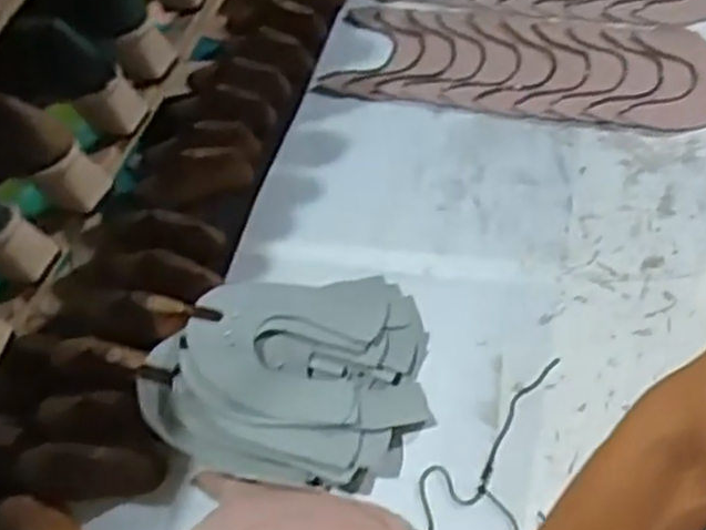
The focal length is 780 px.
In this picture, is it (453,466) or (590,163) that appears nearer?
(453,466)

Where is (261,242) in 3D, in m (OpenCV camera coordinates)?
(-0.094, -0.024, 0.907)

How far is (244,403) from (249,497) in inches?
3.26

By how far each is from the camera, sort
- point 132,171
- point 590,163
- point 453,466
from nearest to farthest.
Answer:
point 453,466 < point 590,163 < point 132,171

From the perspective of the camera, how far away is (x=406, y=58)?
1.040 m

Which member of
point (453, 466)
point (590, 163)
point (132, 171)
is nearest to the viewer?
point (453, 466)

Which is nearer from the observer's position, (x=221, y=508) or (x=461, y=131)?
(x=221, y=508)

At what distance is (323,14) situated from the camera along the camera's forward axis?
107.7cm

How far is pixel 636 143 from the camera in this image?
86.9 centimetres

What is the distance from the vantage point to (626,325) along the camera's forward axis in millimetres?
744

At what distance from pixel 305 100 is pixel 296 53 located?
58 millimetres

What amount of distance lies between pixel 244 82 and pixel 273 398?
43.4 centimetres

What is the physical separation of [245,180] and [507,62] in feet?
1.154

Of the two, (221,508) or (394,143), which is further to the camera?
(394,143)

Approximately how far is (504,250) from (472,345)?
0.119m

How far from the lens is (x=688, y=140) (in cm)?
85.1

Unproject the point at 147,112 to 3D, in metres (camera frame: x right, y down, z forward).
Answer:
(-0.207, -0.161, 0.910)

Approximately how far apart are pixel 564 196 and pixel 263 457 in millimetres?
416

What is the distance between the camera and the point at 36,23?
826mm

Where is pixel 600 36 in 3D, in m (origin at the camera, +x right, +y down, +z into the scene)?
(0.320, -0.299, 0.983)

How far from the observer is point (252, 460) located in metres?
0.721

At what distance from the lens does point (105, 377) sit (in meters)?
0.807

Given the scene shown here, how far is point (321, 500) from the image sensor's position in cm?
70.4
